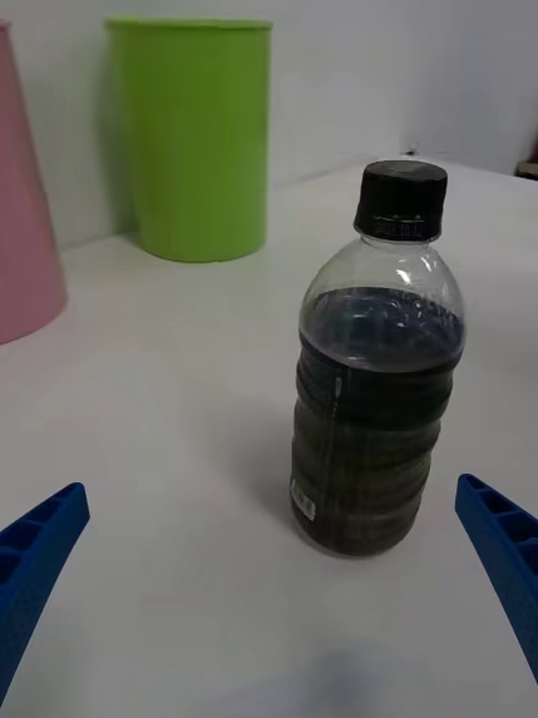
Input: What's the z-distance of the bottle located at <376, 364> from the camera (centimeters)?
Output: 18 centimetres
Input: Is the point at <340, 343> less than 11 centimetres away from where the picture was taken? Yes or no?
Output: no
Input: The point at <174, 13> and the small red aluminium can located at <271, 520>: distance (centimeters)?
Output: I'd need a view that shows the small red aluminium can, and this one doesn't.
